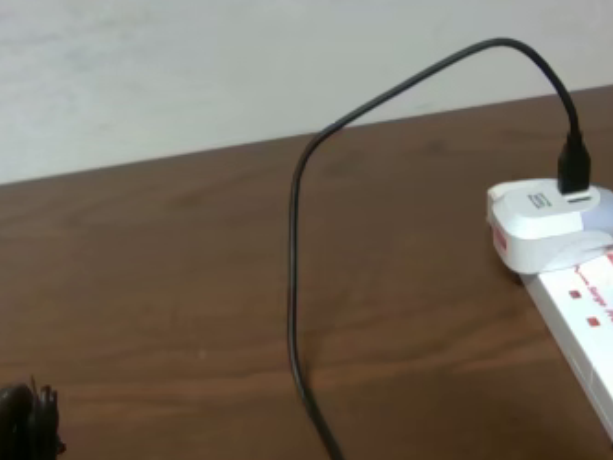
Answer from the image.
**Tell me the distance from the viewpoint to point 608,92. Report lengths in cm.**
57.6 centimeters

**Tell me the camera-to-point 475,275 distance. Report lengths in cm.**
38.3 centimeters

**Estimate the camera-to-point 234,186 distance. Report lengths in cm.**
55.0 centimeters

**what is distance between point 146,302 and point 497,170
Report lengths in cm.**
29.6 centimeters

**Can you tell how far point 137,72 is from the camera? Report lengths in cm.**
58.7 centimeters

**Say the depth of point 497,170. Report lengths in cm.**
48.9 centimeters

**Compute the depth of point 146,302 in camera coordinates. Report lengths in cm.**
42.5 centimeters

